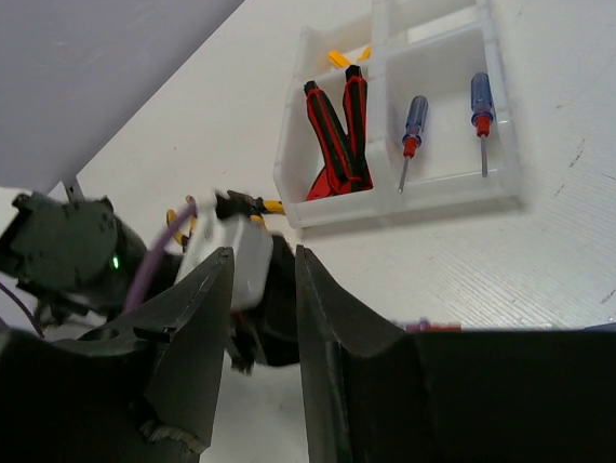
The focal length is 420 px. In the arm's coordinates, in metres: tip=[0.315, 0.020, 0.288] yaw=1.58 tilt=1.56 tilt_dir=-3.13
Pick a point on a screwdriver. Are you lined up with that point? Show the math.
Screwdriver: at (419, 105)
Where the gripper would land if lowered straight down: (443, 418)
Offset right in the picture: about 0.054 m (as if seen from straight overhead; perspective puts the point's pixel left of the landing spot)
Offset up in the picture: about 0.329 m
Picture right, in the arm's axes = (cos(yaw), sin(yaw)) = (cos(1.58), sin(1.58)) = (-0.009, 1.000)
Picture up, in the arm's axes = (-sin(yaw), cos(yaw)) = (-1.000, -0.009)
Move = offset right * picture right + offset up * picture up = 0.054 * (-0.009, 1.000) + 0.329 * (-1.000, -0.009) = (-0.329, 0.051) m
New position = tip + move = (0.315, 0.020) + (-0.329, 0.051) = (-0.014, 0.071) m
Distance to move = sqrt((-0.329)^2 + 0.051^2) = 0.333 m
Lined up (within 0.02 m)? 0.333 >= 0.02, so no
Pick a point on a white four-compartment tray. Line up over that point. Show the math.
White four-compartment tray: at (434, 38)
Where the gripper would land if lowered straight down: (443, 418)
Offset right in the picture: about 0.092 m (as if seen from straight overhead; perspective puts the point's pixel left of the landing spot)
Offset up in the picture: about 0.344 m
Picture right, in the arm's axes = (cos(yaw), sin(yaw)) = (cos(1.58), sin(1.58)) = (-0.009, 1.000)
Picture up, in the arm's axes = (-sin(yaw), cos(yaw)) = (-1.000, -0.009)
Move = offset right * picture right + offset up * picture up = 0.092 * (-0.009, 1.000) + 0.344 * (-1.000, -0.009) = (-0.345, 0.089) m
New position = tip + move = (0.315, 0.020) + (-0.345, 0.089) = (-0.030, 0.109) m
Distance to move = sqrt((-0.345)^2 + 0.089^2) = 0.356 m
Lined up to begin with (within 0.02 m)? 0.356 >= 0.02, so no
